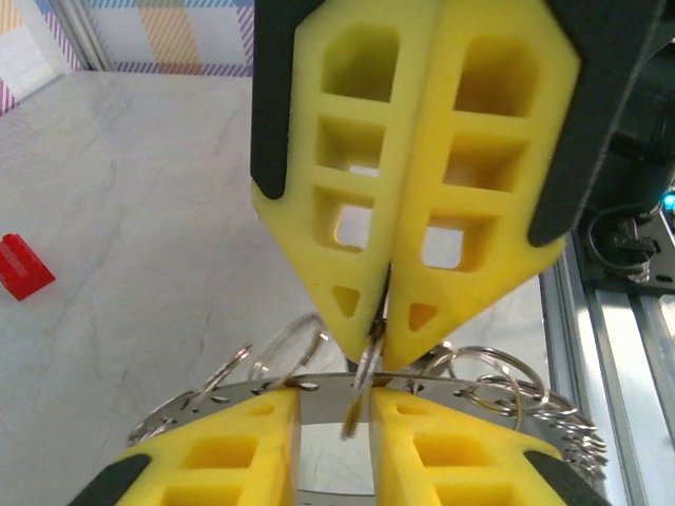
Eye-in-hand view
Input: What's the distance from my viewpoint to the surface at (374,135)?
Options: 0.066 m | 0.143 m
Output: 0.066 m
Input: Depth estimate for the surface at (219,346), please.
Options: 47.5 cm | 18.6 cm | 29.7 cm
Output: 29.7 cm
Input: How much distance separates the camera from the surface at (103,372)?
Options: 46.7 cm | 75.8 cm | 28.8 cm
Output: 28.8 cm
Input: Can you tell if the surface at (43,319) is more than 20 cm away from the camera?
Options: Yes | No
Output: Yes
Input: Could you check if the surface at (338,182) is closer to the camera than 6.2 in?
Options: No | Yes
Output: Yes
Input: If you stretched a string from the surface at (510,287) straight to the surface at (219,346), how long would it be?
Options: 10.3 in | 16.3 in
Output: 10.3 in
